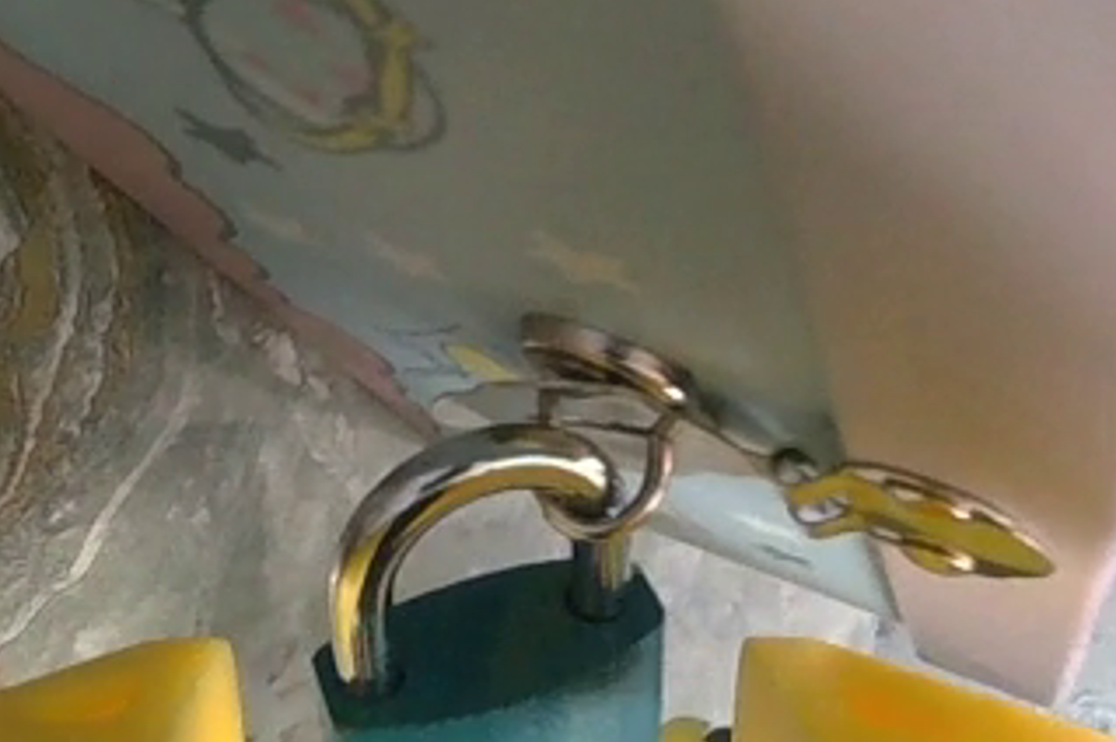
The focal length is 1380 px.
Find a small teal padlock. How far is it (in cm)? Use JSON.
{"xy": [491, 701], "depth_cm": 9.9}
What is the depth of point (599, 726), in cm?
10.3
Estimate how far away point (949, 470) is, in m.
0.093
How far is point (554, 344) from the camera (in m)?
0.098
